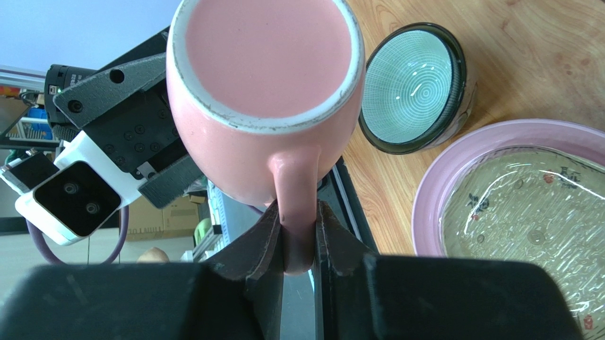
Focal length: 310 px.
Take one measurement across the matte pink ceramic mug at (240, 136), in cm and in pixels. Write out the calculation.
True span ≈ 6.3 cm
Opposite edges: (180, 136), (350, 136)
Apparent span = 350 − 180 = 170 px
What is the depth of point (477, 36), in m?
0.31
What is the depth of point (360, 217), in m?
0.46
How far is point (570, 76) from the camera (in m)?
0.25
